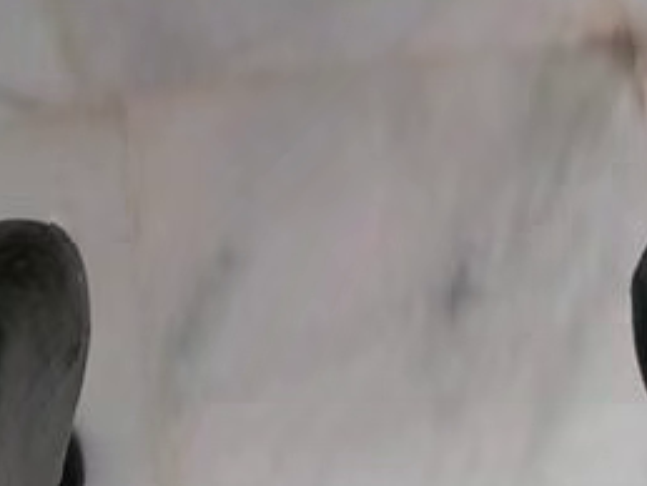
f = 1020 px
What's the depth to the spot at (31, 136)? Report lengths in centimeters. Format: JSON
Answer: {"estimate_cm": 67.6}
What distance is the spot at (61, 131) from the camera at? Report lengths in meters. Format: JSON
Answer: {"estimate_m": 0.679}
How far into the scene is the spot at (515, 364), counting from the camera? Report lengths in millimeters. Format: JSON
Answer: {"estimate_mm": 701}
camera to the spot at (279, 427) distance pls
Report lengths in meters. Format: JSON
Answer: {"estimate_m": 0.675}
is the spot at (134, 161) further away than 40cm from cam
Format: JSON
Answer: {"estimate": true}
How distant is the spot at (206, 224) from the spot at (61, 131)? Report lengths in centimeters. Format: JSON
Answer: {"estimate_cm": 11.9}
